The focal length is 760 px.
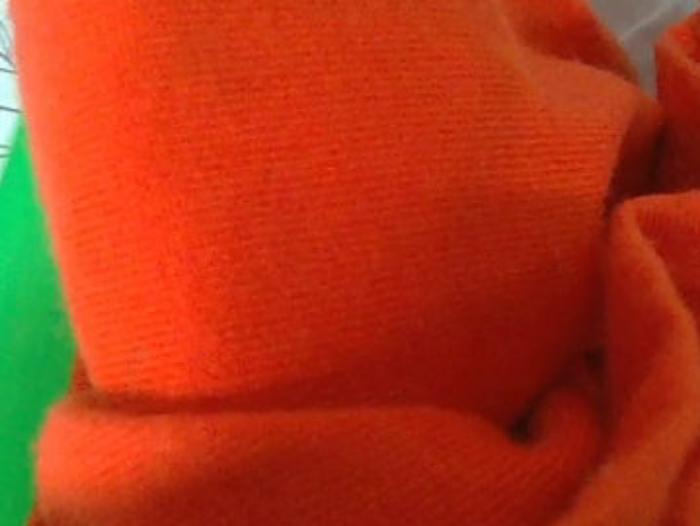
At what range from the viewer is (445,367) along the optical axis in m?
0.075

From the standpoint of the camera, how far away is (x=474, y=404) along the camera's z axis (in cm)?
7.8

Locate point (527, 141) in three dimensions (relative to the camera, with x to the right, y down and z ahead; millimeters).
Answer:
(18, -12, 79)

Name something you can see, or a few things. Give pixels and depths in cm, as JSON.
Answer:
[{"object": "bunched red-orange t-shirt", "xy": [332, 203], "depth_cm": 6.9}]

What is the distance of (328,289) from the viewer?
6.9 cm

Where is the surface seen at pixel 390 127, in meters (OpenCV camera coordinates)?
(0.004, -0.013, 0.072)

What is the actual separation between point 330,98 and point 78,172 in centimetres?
2.3

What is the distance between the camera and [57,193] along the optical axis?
67mm

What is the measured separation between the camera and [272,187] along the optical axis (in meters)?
0.068

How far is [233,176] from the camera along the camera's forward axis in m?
0.066

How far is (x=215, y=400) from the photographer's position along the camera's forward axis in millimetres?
66

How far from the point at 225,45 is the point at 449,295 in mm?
31

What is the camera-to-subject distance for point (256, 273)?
6.7 cm
